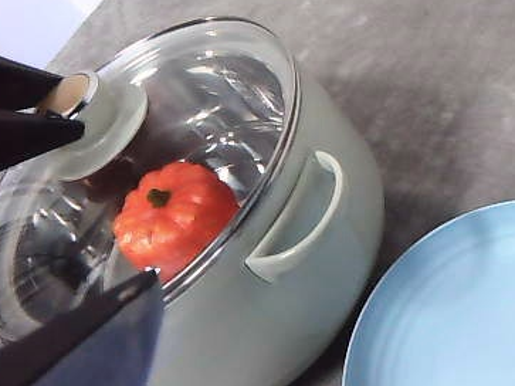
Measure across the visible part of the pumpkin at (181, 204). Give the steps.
Physical size ~ 7.5 cm
Endpoints: (128, 258), (213, 173)
Size in the image = sqrt((213 - 128)**2 + (258 - 173)**2) = 120 px
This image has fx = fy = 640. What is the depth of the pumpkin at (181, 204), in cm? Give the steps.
Distance = focal length * physical size / size in the image = 640 * 7.5 / 120 = 40.0 cm
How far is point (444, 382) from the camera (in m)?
0.085
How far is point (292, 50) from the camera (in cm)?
63.4
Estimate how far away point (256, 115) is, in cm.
46.9
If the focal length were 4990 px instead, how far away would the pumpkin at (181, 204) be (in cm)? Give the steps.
Distance = focal length * physical size / size in the image = 4990 * 7.5 / 120 = 311.9 cm
